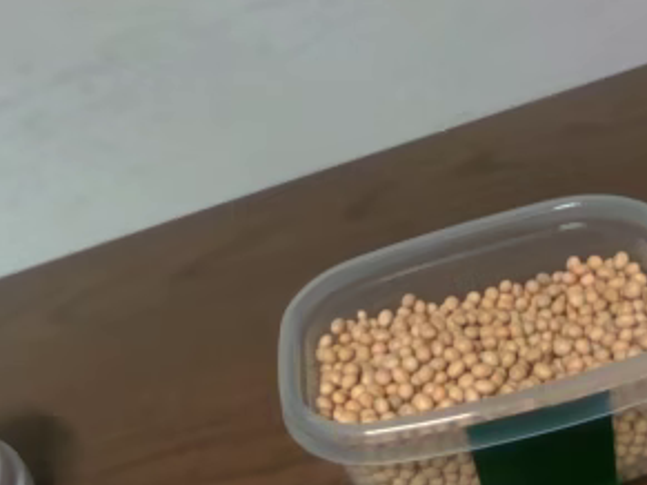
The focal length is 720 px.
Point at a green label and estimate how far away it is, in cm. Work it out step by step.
Pixel: (548, 472)
Edge pixels: (481, 482), (611, 450)
Size in the image = sqrt((611 - 481)**2 + (482 - 450)**2) = 134 px
Actual size ~ 4.5 cm
Distance = focal length * actual size / size in the image = 720 * 4.5 / 134 = 24.2 cm
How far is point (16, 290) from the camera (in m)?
0.625
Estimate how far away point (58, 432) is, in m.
0.429
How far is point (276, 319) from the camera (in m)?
0.450
